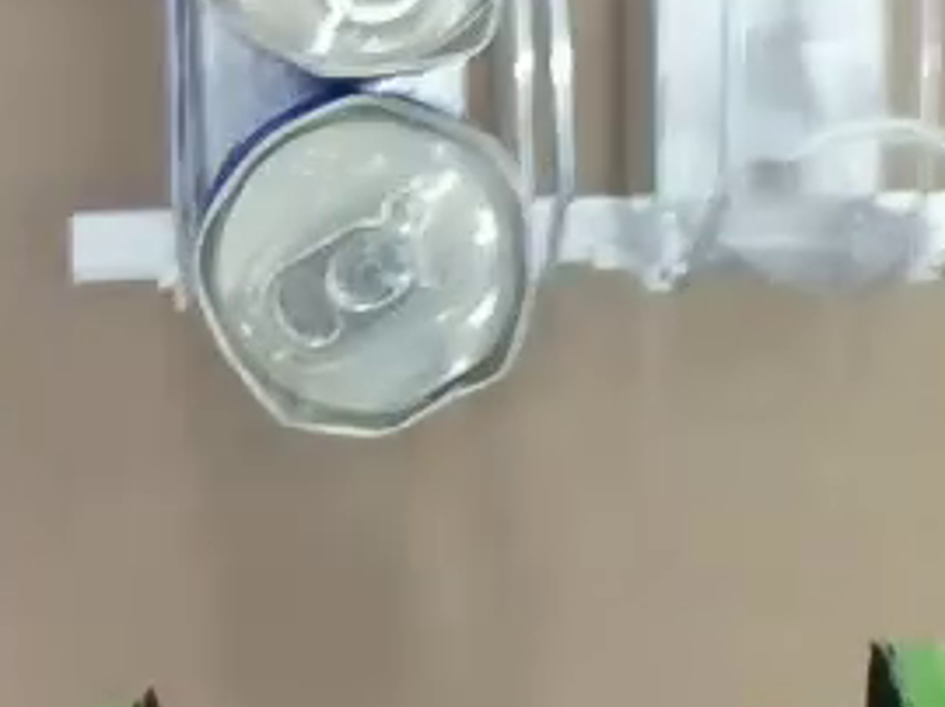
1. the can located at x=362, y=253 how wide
About 5.2 centimeters across.
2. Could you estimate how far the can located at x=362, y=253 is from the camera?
Close to 18.7 centimeters.
